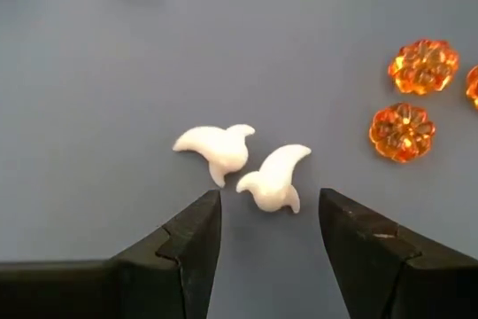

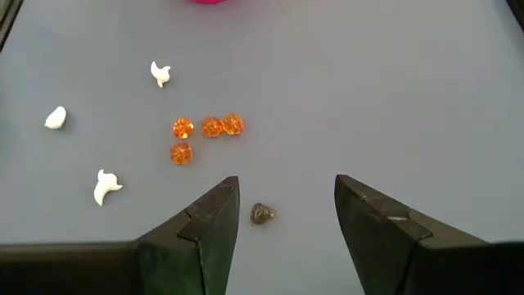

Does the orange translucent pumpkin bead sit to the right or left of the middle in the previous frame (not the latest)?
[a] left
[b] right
b
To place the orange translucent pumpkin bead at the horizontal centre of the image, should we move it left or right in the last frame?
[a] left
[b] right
b
